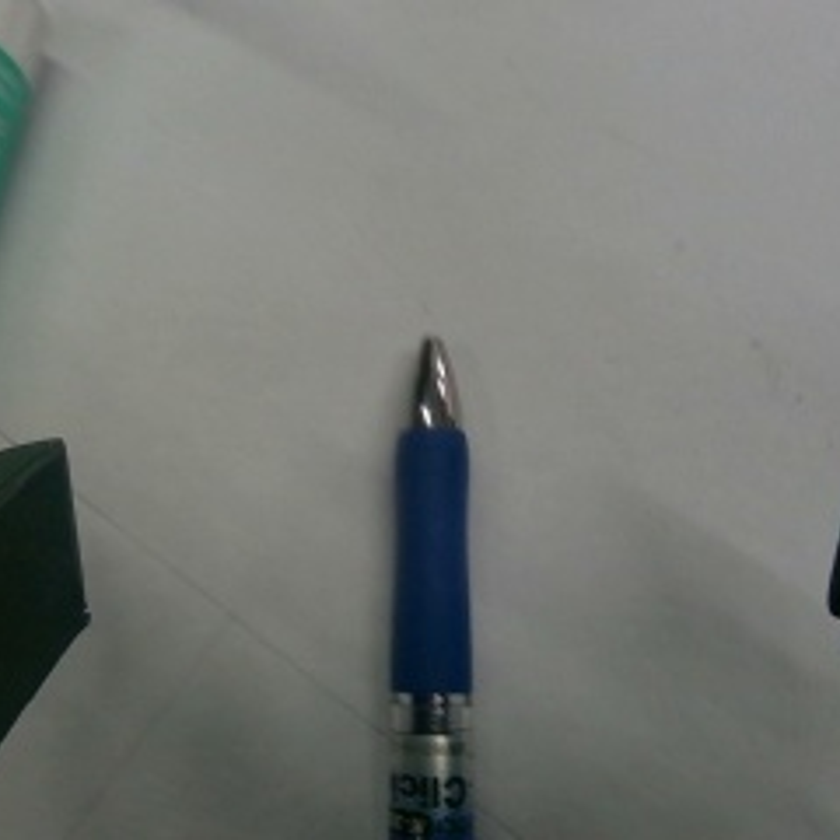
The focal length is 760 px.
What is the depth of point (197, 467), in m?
0.13
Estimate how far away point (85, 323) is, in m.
0.14
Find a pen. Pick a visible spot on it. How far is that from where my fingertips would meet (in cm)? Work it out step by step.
Where the fingertips would meet: at (443, 463), depth ~ 11.2 cm
Pen: at (432, 638), depth ~ 10.8 cm
Forward = object depth - fingertip depth = 10.8 - 11.2 = -0.4 cm
Right of the fingertips ~ -0.2 cm
Down from the fingertips ~ 2.5 cm
Straight-line distance = sqrt(forward**2 + right**2 + down**2) = sqrt((-0.4)**2 + (-0.2)**2 + 2.5**2) = 2.5 cm
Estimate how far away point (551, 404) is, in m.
0.13
